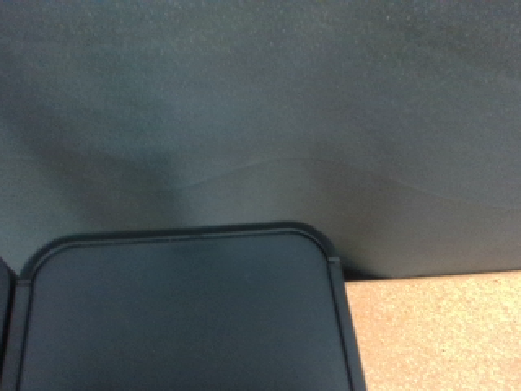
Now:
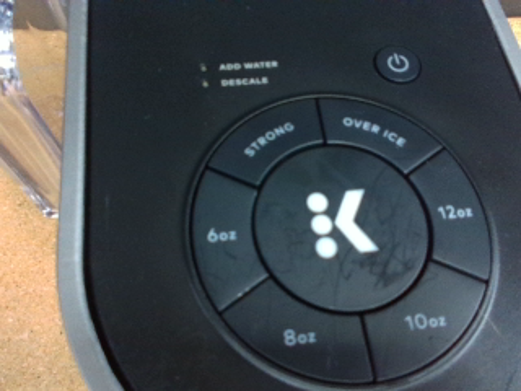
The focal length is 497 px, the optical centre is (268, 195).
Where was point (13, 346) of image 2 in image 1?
out of view
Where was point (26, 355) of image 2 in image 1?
out of view
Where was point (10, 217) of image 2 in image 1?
out of view
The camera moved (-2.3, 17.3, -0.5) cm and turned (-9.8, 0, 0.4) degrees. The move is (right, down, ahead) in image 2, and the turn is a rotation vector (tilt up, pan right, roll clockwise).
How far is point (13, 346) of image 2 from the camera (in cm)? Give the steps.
In image 1: out of view, so can't triangulate
Depth by eye ≈ 38.6 cm
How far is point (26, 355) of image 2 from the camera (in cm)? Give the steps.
In image 1: out of view, so can't triangulate
Depth by eye ≈ 38.4 cm
